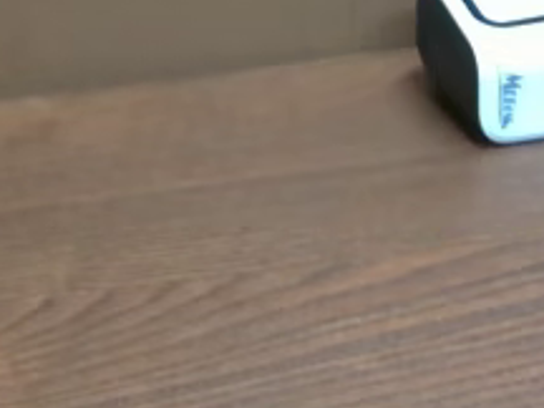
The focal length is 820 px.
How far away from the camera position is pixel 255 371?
1.138 feet

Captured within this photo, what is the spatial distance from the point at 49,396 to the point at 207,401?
0.067 metres

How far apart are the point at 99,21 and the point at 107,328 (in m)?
0.305

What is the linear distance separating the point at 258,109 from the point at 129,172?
109 millimetres

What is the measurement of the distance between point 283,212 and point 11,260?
14.8 centimetres

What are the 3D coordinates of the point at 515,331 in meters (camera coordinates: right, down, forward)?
(0.099, 0.053, 0.365)

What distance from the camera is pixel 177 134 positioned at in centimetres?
53.7

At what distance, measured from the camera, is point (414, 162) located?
490mm

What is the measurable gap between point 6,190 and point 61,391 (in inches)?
7.35

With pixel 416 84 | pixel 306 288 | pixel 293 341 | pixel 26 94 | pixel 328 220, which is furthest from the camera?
pixel 26 94

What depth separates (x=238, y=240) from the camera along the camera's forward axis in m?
0.430

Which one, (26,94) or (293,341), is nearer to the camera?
(293,341)

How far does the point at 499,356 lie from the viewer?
35.3 centimetres

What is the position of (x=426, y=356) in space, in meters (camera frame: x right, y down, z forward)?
(0.061, 0.063, 0.354)

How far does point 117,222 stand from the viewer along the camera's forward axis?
17.66 inches

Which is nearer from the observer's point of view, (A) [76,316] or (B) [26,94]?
(A) [76,316]

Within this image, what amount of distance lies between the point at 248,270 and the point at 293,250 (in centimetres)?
2.7

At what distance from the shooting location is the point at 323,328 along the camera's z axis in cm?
36.8

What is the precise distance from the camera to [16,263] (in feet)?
1.371

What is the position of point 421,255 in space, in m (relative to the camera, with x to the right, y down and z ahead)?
(0.069, 0.025, 0.413)

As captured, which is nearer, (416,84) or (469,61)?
(469,61)

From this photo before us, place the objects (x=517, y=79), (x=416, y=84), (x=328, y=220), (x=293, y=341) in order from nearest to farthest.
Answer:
(x=293, y=341) → (x=328, y=220) → (x=517, y=79) → (x=416, y=84)

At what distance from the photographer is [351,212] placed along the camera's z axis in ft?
1.469
